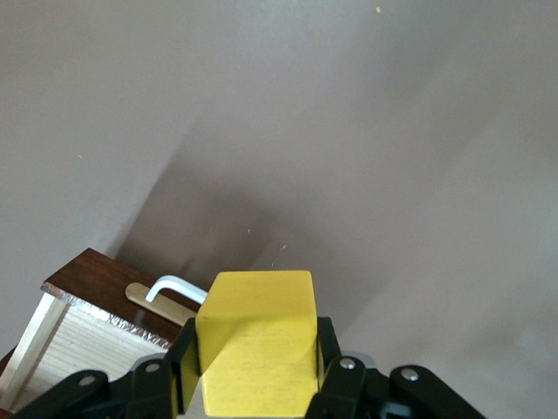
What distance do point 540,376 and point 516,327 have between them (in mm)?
117

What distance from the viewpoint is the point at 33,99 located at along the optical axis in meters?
0.401

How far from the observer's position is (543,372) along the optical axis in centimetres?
56.0

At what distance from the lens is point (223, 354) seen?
0.457 ft

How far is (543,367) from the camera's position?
557mm

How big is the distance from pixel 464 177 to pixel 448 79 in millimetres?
129

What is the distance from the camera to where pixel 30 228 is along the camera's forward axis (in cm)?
45.1

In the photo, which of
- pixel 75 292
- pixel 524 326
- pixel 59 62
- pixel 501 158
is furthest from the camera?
pixel 524 326

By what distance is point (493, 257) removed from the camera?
1.600ft

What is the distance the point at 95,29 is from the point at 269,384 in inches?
16.59

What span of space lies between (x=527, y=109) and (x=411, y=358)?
1.307 ft

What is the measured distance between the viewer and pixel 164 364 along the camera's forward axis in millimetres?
116

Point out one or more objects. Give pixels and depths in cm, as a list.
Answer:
- drawer (78,345): 36.9 cm
- block (255,337): 13.8 cm

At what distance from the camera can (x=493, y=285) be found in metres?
0.503

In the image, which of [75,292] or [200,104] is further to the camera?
[200,104]

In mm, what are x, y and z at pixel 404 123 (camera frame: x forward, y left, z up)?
(424, -155, 110)

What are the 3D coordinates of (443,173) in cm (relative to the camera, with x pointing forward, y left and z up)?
(44.6, -21.5, 5.0)

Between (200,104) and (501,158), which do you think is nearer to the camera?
(200,104)
